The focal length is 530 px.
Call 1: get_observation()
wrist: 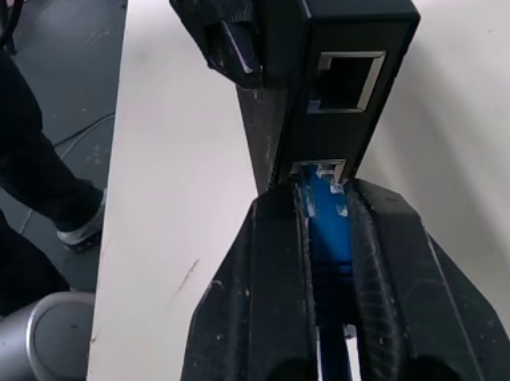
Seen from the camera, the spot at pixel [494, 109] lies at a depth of 8.7 in.
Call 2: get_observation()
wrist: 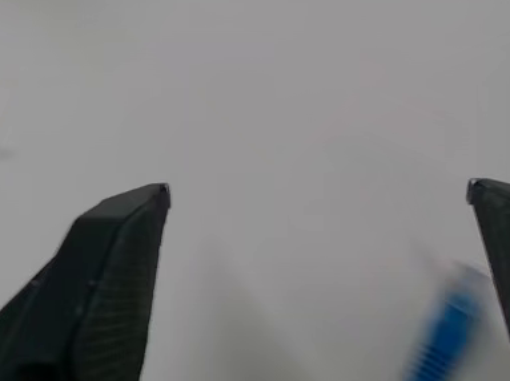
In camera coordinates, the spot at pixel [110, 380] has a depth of 2.8 in.
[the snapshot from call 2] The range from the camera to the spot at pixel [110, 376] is 2.8 in.
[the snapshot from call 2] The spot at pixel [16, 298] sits 2.6 in from the camera.
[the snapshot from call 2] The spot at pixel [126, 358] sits 3.0 in from the camera.
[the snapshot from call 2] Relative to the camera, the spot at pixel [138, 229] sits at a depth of 3.3 in.
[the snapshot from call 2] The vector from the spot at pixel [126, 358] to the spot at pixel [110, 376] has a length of 0.2 in.
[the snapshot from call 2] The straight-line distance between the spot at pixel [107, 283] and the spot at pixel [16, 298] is 0.4 in.
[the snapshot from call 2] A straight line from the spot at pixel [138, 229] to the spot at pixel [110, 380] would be 0.9 in long.
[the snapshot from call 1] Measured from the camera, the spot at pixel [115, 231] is 10.0 in away.
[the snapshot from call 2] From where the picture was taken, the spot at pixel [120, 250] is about 2.9 in away.
